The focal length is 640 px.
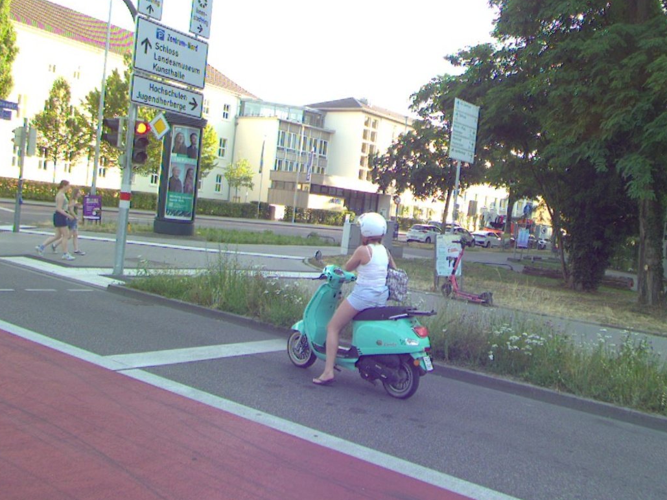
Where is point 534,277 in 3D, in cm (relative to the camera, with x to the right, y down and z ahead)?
(782, 101, 2459)

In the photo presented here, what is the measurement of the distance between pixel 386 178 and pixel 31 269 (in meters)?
27.0

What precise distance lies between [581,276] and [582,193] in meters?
2.61

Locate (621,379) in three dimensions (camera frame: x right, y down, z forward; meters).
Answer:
(3.16, 1.37, 6.96)

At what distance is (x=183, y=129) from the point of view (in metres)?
24.1

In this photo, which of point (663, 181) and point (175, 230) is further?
point (175, 230)

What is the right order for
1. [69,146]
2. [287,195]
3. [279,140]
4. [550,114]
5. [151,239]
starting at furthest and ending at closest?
[279,140]
[287,195]
[69,146]
[151,239]
[550,114]

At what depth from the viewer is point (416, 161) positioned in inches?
1509

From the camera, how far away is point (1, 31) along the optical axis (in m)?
38.8

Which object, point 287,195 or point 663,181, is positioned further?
point 287,195

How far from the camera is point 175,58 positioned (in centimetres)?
1294

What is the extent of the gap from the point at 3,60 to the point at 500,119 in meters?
33.5

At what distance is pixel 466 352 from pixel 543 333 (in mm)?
1093

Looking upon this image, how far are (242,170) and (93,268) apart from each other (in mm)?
48979

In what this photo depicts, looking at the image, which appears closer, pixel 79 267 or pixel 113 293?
pixel 113 293

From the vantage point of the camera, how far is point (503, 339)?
8.05 metres

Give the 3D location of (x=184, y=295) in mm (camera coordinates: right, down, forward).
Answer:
(-2456, 712, 10705)

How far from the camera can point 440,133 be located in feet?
124

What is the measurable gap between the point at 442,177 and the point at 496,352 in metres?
30.2

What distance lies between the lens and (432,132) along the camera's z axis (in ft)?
115

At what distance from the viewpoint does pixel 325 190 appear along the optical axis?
74188 millimetres

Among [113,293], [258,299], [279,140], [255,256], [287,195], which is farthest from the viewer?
[279,140]

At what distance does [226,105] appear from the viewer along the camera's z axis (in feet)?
246
